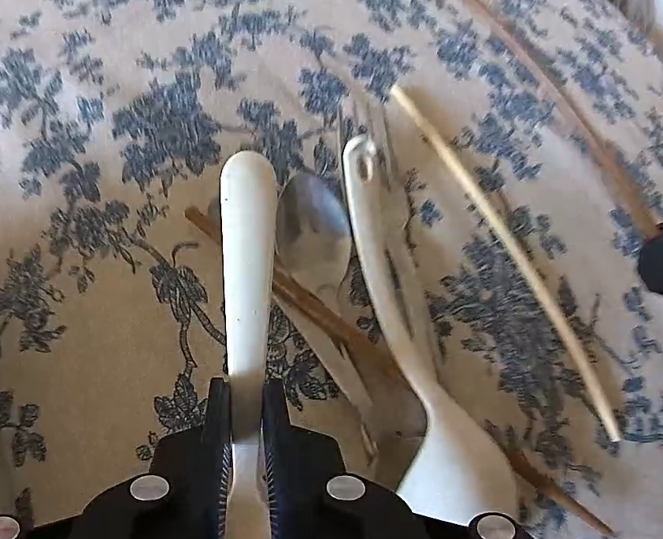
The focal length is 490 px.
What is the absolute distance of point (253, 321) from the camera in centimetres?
11.5

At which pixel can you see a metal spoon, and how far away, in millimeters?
[313, 219], 193 millimeters

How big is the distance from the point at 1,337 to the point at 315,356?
0.119 m

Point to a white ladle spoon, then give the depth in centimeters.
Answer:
[387, 306], 17.3 centimeters

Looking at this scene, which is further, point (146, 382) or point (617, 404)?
point (617, 404)

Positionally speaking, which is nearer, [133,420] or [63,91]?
[133,420]

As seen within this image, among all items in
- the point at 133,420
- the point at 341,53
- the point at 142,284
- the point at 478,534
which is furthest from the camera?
the point at 341,53

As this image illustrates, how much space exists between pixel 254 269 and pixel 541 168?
181 millimetres

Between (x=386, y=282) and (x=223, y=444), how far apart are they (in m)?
0.099

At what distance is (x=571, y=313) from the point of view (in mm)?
194

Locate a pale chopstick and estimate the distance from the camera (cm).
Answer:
(519, 255), 19.8 cm

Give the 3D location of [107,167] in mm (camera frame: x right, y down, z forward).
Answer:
(-97, -46, 193)

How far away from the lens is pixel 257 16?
257mm

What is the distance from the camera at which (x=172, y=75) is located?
22.5cm

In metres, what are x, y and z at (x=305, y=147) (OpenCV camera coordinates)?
(-0.011, -0.054, 0.212)

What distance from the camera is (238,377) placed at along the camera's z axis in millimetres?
116

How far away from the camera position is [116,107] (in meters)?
0.208

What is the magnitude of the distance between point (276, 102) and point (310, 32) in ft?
0.214

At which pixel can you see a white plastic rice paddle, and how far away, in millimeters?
(246, 243), 113 millimeters

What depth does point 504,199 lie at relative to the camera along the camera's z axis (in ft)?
0.709

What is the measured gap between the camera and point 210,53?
0.774ft
